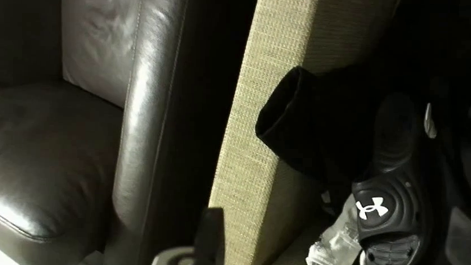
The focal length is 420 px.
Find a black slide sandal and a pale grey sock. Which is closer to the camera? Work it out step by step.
Black slide sandal: at (393, 202), depth ≈ 57.6 cm
Pale grey sock: at (334, 251), depth ≈ 65.4 cm
Compare the depths: 57.6 < 65.4
Closer: black slide sandal
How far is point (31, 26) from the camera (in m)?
1.137
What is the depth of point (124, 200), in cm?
83.9
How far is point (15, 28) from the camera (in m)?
1.107
